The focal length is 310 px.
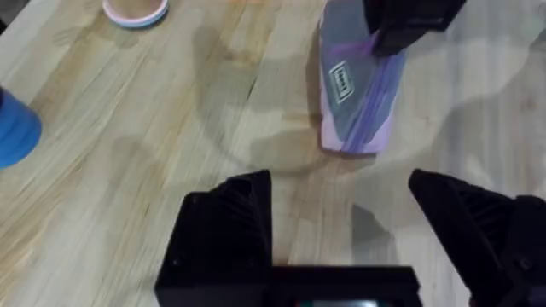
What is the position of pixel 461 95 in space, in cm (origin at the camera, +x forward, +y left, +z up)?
(38.5, -23.6, 7.6)

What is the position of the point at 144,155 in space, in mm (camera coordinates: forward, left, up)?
(329, 133, 1)

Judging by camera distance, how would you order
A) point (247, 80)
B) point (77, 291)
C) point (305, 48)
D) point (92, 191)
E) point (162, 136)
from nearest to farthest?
point (77, 291)
point (92, 191)
point (162, 136)
point (247, 80)
point (305, 48)

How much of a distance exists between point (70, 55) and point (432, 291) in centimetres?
47.4

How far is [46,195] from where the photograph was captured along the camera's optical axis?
0.307 meters

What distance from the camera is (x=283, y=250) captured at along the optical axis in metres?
0.299

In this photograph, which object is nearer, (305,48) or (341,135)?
(341,135)

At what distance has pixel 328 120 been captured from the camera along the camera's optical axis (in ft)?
1.074

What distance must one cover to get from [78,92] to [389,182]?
364mm

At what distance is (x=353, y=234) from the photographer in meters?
0.310

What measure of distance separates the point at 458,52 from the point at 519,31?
0.105 m

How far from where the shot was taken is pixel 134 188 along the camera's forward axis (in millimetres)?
315

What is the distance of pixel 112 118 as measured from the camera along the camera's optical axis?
1.131ft

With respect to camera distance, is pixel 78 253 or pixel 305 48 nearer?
pixel 78 253

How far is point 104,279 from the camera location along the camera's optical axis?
0.279 metres

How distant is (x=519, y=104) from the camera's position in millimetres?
385

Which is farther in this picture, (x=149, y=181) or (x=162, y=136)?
(x=162, y=136)

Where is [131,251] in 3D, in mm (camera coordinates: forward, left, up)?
(290, 129, -89)

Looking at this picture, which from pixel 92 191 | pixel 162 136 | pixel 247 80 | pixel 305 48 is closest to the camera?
pixel 92 191

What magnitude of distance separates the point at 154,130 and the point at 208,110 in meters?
0.063

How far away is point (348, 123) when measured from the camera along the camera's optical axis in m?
0.302

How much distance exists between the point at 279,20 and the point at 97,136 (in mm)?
269

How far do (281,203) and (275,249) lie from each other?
4.6cm
